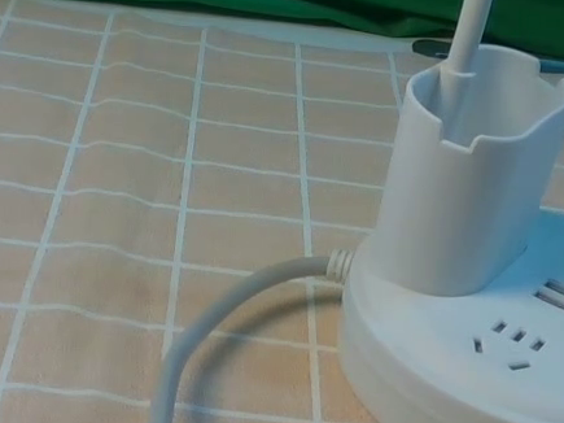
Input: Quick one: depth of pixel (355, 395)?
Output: 370 mm
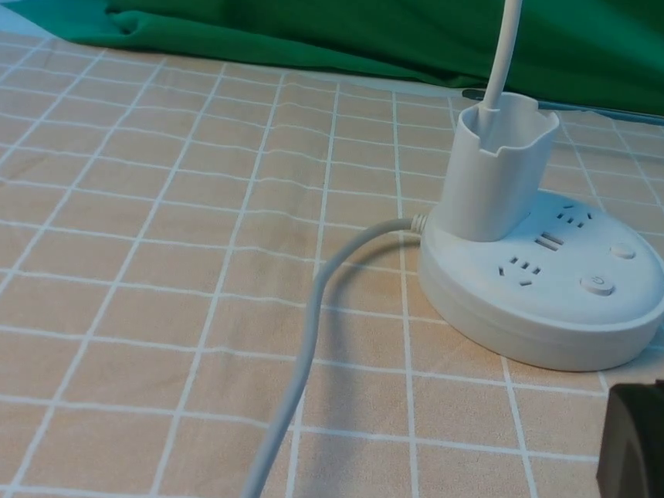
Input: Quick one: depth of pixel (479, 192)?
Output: 348 mm
